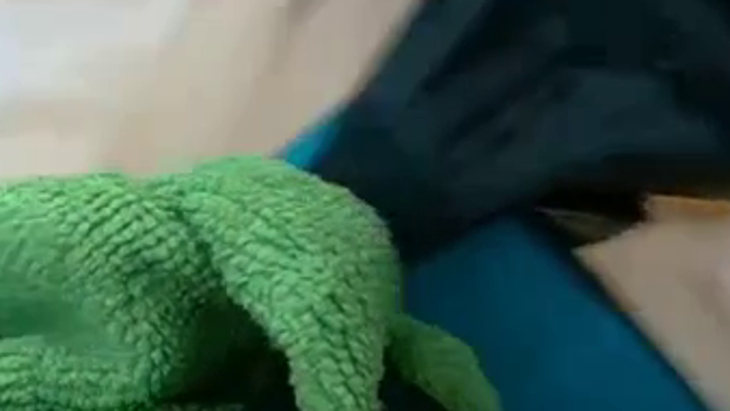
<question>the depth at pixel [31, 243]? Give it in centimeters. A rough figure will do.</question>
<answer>approximately 9 centimeters</answer>
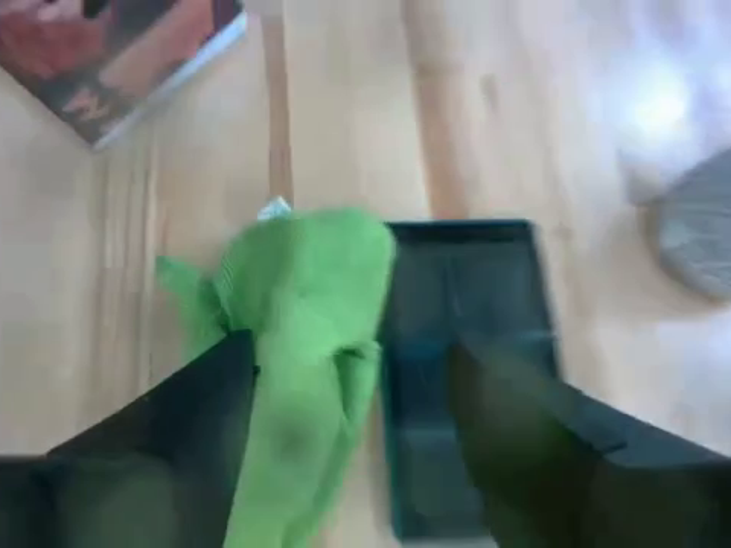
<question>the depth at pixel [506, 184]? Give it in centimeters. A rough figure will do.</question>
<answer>approximately 36 centimeters</answer>
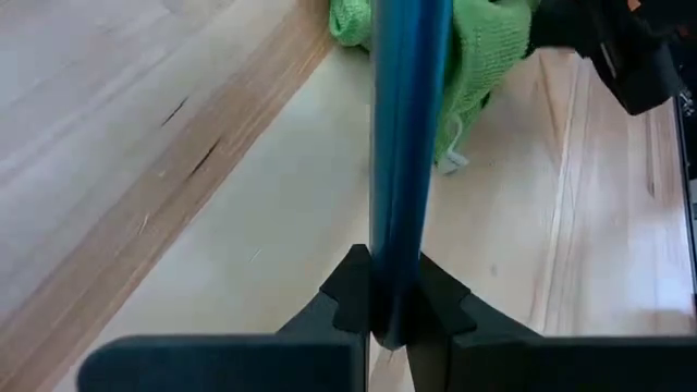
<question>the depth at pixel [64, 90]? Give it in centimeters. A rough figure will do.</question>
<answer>approximately 13 centimeters</answer>
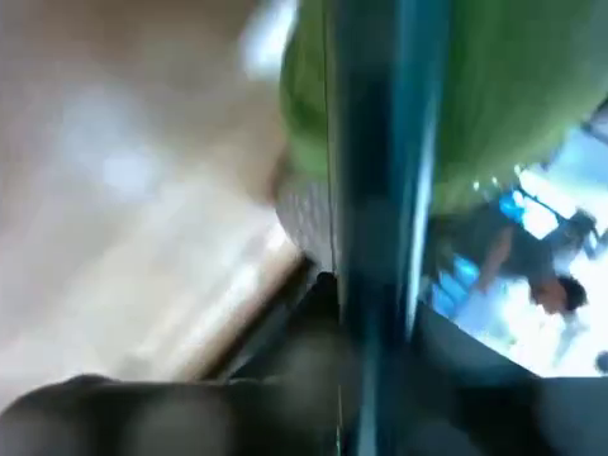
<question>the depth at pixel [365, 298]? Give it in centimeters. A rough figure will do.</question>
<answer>approximately 7 centimeters</answer>
